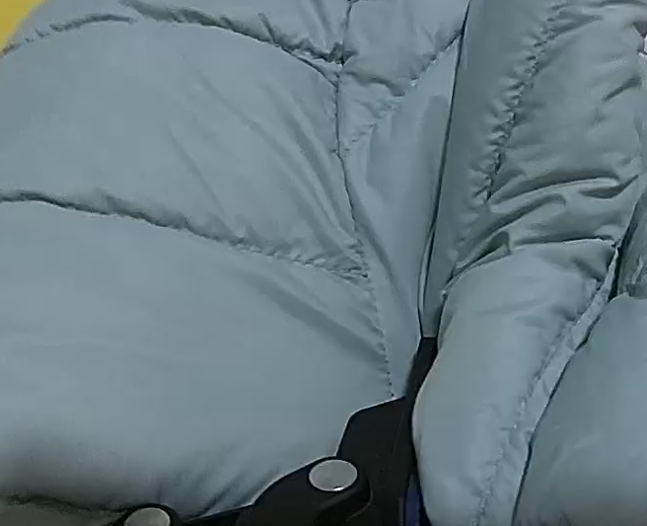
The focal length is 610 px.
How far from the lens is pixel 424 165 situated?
13.1cm

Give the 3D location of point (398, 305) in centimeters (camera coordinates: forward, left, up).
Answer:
(12.4, -1.5, -0.9)

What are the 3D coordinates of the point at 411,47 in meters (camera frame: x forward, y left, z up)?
(0.143, -0.020, 0.053)

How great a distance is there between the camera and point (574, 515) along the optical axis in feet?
0.203

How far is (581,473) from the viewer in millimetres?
65

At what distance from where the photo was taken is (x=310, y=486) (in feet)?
0.256

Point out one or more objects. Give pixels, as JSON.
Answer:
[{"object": "puffy pale green quilted jacket", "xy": [210, 206]}]

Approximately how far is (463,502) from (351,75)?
0.354ft

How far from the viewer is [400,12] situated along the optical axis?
14.6 cm

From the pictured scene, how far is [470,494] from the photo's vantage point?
2.84 inches

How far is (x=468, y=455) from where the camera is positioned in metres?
0.074

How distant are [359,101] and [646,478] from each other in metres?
0.110

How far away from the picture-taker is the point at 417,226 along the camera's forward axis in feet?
0.419
